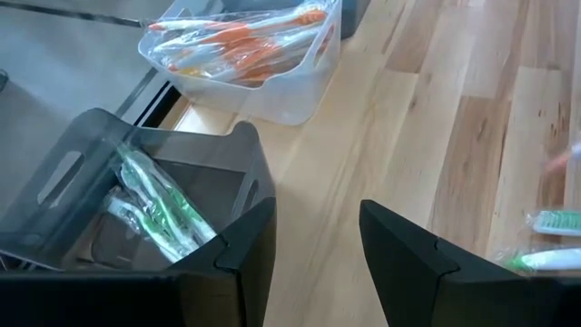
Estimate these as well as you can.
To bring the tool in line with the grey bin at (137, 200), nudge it left.
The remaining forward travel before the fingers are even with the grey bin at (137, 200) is 16.2 centimetres.
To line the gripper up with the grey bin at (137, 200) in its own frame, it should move 16.3 centimetres left and 7.5 centimetres down.
